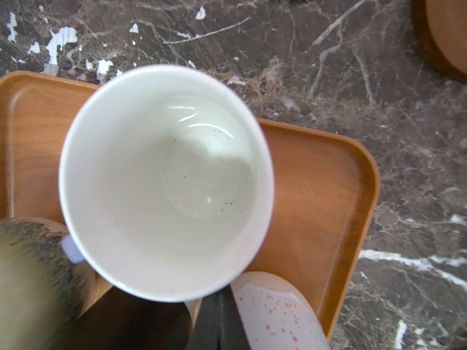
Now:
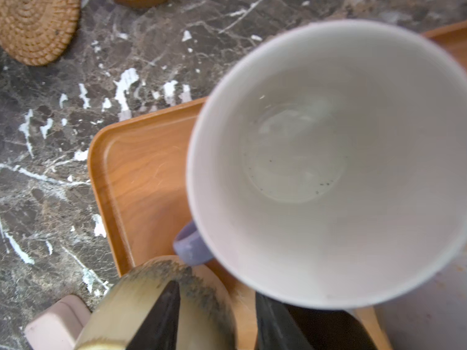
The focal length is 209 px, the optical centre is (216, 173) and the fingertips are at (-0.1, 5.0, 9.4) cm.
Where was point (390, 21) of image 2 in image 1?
[286, 105]
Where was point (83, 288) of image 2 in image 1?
out of view
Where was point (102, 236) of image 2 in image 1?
out of view
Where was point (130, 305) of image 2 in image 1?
out of view
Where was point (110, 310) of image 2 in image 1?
out of view
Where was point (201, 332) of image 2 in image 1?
[38, 296]
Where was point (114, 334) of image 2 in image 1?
out of view
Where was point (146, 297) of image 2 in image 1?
out of view
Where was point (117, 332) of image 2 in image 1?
out of view
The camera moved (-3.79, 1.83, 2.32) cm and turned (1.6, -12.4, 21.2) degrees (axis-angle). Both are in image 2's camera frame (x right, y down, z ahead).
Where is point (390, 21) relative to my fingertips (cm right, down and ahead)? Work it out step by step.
Match in image 1: (286, 105)
Lens distortion: small
With the camera's turn undone = (286, 105) rotated by (-1.6, 12.4, -21.2) degrees = (307, 75)
Disparity in x = 307 - 390 = -83 px
Pixels from centre = 307 - 216 = 91 px
Depth = (focal length * move right - pixels from centre * move ahead) / disparity = (209 * (-3.79) - 91 * 2.32) / (-83) = (-792.11 - 211.12) / (-83) = -1003.23 / (-83) = 12.1 cm
Right of the camera ≈ 10.1 cm
Down from the camera ≈ -8.3 cm
From the fingertips = (right, down, depth) - fingertips = (10.1, -8.3, 12.1) - (-0.1, 5.0, 9.4) = (10.2, -13.3, 2.7) cm
Between the fingers? no
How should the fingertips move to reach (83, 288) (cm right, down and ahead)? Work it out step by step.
Match in image 1: out of view, so can't triangulate
Depth ≈ 23.6 cm
Right of the camera ≈ -15.1 cm
Down from the camera ≈ 12.2 cm
From the fingertips = (right, down, depth) - fingertips = (-15.1, 12.2, 23.6) - (-0.1, 5.0, 9.4) = (-15.0, 7.2, 14.2) cm
Between the fingers? no
